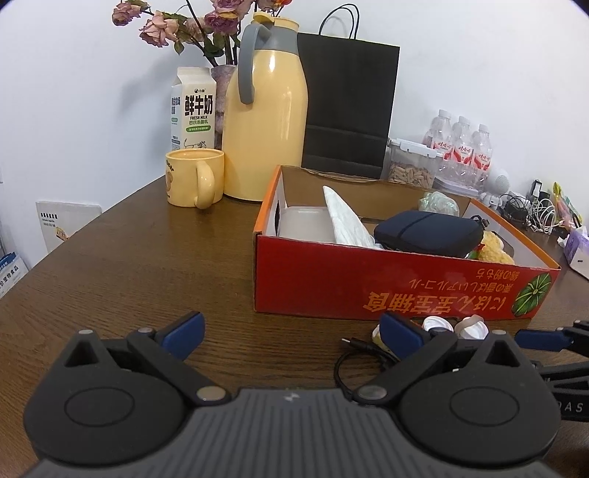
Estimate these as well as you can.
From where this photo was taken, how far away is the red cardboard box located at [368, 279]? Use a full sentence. Looking through the camera, the red cardboard box located at [368, 279] is about 0.193 m away.
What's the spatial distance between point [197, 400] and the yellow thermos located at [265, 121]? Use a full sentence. The yellow thermos located at [265, 121] lies at a distance from point [197, 400] of about 0.393 m.
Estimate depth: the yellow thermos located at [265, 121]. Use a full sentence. The yellow thermos located at [265, 121] has a depth from the camera of 0.379 m.
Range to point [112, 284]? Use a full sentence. Point [112, 284] lies at roughly 0.219 m from the camera.
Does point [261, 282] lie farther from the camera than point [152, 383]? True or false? True
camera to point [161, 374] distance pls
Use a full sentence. Measured from the camera, point [161, 374] is 0.065 m away.
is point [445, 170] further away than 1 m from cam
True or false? False
